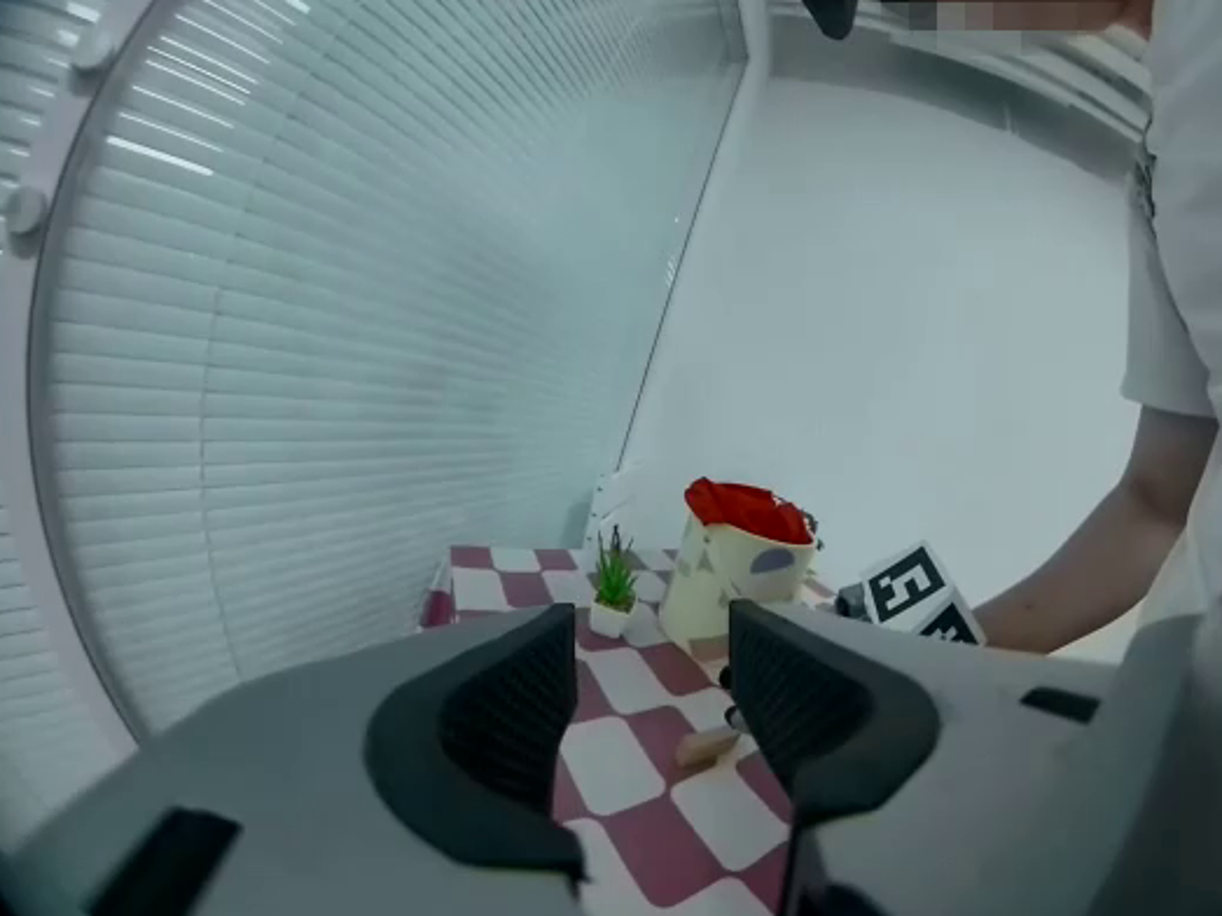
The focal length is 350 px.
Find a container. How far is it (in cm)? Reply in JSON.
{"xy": [744, 552], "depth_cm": 38.9}
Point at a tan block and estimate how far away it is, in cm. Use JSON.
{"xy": [709, 748], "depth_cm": 25.1}
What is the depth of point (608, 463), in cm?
99.3
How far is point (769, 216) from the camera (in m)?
0.915
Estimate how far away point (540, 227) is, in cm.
49.8
